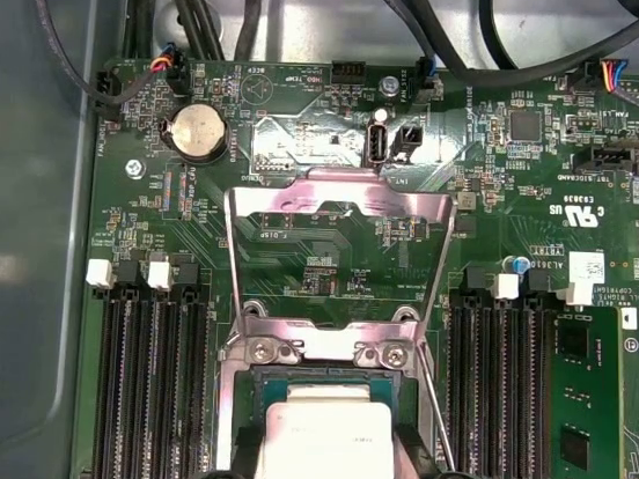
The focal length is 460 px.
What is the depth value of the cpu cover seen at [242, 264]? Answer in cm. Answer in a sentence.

It's 16.8 cm away.

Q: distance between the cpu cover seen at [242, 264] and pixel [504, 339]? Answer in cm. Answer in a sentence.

I get 9.7 cm.

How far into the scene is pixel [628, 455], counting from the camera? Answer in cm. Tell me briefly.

16.3 cm or so.

